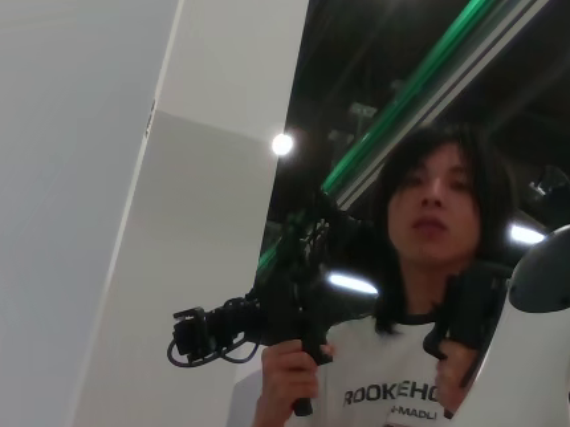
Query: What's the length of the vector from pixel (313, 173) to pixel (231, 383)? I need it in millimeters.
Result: Around 3618 millimeters, point to point.
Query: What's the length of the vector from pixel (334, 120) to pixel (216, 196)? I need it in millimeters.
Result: Around 2984 millimeters, point to point.
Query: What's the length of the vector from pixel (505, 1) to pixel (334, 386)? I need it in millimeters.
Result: Around 2070 millimeters, point to point.
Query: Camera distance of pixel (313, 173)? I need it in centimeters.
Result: It's about 526.6 centimeters away.
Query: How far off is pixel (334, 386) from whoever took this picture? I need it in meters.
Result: Its depth is about 1.221 meters.
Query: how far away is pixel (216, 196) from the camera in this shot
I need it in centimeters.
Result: Somewhere near 184.4 centimeters.
